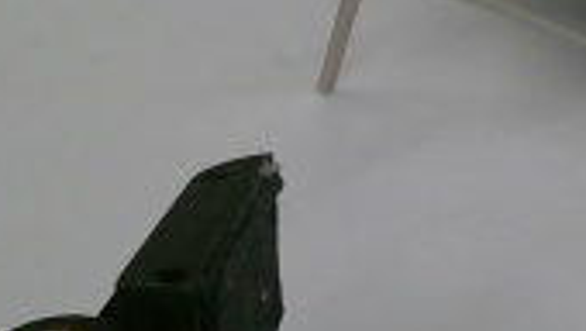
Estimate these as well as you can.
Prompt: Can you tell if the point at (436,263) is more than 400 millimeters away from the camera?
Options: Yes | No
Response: No

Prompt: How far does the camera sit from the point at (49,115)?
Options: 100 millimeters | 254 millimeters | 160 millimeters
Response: 254 millimeters

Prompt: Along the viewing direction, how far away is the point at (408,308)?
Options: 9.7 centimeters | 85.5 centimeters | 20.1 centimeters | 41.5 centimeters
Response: 20.1 centimeters

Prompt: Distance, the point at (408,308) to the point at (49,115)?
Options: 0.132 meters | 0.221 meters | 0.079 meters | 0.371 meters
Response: 0.132 meters

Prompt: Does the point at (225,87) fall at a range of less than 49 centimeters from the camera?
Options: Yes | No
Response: Yes

